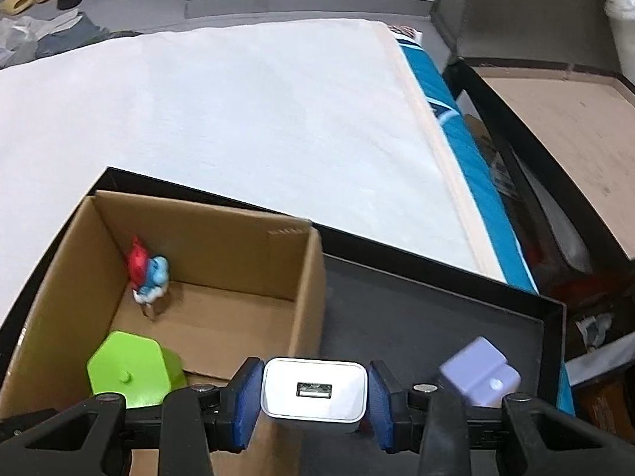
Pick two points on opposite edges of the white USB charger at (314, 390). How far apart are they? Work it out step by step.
True size ~ 2.0 cm
Edge pixels: (312, 426), (316, 360)
Size in pixels = sqrt((316 - 312)**2 + (426 - 360)**2) = 66 px
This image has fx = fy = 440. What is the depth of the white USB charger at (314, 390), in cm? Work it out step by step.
Distance from the camera = focal length * true size / size in pixels = 440 * 2.0 / 66 = 13.3 cm
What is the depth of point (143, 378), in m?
0.244
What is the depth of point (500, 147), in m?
0.527
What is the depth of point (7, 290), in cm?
32.5
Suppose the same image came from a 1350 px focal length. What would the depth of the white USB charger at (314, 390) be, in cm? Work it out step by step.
Distance from the camera = focal length * true size / size in pixels = 1350 * 2.0 / 66 = 40.9 cm
